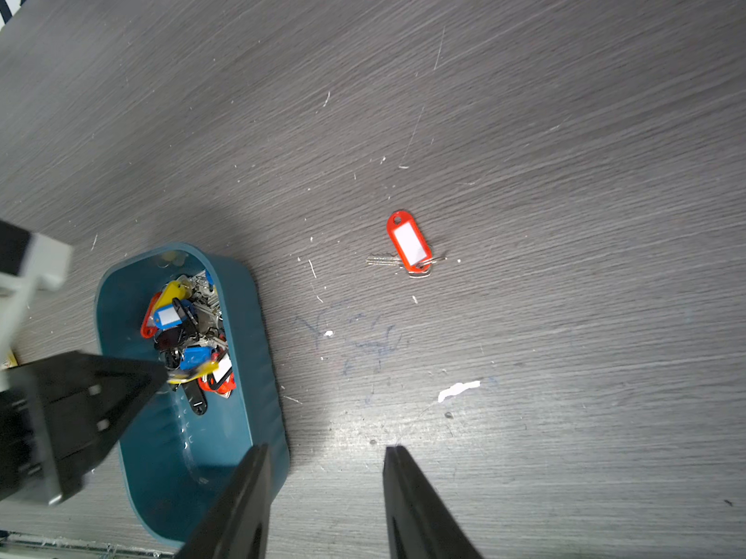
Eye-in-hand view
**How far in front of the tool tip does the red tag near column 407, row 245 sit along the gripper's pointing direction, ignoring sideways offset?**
Approximately 6.6 inches.

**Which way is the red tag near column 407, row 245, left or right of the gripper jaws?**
Confirmed: right.

